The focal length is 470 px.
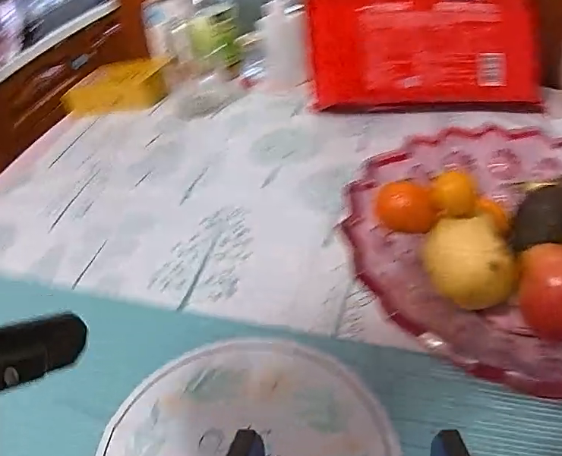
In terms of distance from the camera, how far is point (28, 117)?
143.9 centimetres

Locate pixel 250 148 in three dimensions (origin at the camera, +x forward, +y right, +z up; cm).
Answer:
(53.9, -3.7, 9.4)

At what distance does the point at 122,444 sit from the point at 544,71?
69.2 cm

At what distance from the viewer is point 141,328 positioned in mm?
358

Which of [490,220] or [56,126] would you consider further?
[56,126]

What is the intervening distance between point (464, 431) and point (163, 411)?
7.96 inches

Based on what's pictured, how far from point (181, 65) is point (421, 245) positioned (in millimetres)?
424

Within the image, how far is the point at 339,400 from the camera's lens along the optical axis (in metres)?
0.281

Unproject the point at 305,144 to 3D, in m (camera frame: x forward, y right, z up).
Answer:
(0.526, 0.026, 0.096)

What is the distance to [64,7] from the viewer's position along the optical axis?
1542 millimetres

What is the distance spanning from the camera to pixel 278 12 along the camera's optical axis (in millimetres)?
603

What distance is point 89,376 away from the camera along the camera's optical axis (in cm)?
33.0

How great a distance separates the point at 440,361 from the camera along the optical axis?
0.948ft

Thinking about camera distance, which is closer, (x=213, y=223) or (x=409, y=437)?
(x=409, y=437)

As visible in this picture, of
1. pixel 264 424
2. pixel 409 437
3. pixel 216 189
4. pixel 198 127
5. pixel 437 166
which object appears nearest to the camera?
pixel 409 437

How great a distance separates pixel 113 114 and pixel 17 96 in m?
0.959

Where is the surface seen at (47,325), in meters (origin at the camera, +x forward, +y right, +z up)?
(0.133, -0.075, -0.027)

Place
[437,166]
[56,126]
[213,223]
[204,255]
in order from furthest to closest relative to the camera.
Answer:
[56,126]
[213,223]
[204,255]
[437,166]

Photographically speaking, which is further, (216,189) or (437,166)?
(216,189)

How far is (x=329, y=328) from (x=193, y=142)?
345mm

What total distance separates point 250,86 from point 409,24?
0.896ft

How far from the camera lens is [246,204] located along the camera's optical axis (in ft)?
1.495

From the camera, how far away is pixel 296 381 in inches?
11.73
